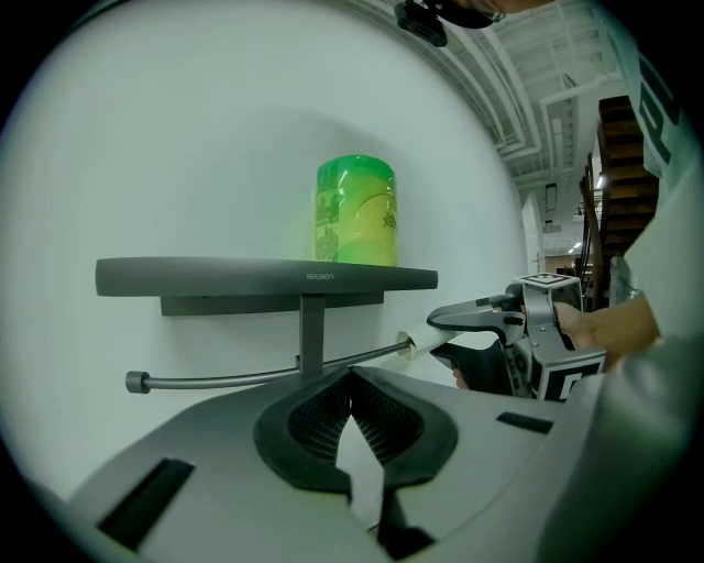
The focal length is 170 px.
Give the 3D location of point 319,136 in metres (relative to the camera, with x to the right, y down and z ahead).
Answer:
(-0.048, -0.208, 0.190)

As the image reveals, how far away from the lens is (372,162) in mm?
130

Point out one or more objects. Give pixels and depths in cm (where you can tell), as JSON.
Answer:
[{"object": "empty white tube", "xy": [424, 351]}, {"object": "dark grey holder shelf", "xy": [264, 275], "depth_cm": 8.4}, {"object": "thin bare rod", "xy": [220, 379]}]

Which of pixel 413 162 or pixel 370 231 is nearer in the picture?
pixel 370 231

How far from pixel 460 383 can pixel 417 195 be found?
32.2cm

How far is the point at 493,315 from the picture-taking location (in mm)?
147

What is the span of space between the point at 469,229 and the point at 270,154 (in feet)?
1.709

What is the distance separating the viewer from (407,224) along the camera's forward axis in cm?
27.8

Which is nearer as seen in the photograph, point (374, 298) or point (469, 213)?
point (374, 298)

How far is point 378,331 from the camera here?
0.809ft

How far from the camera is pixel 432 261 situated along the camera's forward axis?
12.47 inches

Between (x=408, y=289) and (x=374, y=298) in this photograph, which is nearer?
(x=408, y=289)

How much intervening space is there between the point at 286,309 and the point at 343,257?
9.2cm

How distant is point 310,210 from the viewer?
0.190 metres

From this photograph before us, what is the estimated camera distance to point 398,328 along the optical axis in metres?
0.269

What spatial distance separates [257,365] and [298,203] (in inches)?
7.57

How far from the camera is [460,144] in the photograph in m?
0.471

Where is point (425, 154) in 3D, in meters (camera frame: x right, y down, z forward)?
(0.173, -0.307, 0.322)
